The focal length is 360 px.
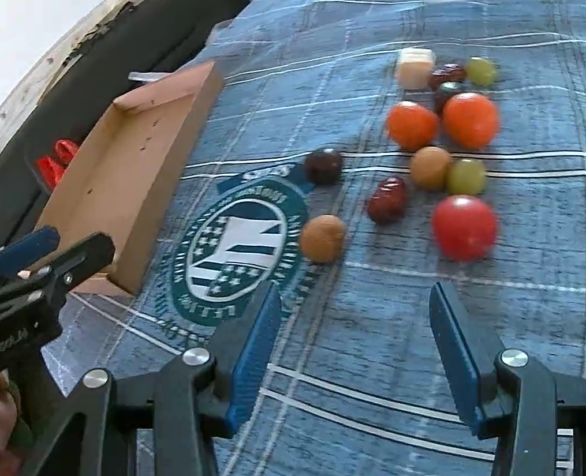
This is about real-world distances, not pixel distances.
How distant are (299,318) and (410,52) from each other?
0.216 metres

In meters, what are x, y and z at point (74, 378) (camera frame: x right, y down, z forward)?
(-0.196, 0.126, 0.251)

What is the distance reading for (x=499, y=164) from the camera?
0.184m

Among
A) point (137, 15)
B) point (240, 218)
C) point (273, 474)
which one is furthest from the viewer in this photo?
point (137, 15)

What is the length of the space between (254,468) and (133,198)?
0.288 metres

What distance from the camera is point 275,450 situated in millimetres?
157

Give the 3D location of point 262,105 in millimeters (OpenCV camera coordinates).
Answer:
(-34, -134, 345)

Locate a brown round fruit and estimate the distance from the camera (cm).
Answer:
[321,239], 19.5 cm

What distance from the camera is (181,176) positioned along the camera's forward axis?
341 mm

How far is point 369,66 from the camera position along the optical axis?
11.83 inches

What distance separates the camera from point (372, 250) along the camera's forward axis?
19.7cm

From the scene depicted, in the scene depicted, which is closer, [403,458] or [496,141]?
[403,458]

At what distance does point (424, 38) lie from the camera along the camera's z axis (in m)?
0.288

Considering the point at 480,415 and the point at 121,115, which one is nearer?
the point at 480,415

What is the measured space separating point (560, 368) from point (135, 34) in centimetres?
140.7

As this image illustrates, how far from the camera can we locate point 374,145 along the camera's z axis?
0.787 ft

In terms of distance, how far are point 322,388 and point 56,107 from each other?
129.2 centimetres

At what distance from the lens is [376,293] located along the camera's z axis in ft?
0.593

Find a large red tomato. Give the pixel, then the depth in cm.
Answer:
[465,226], 15.2 cm
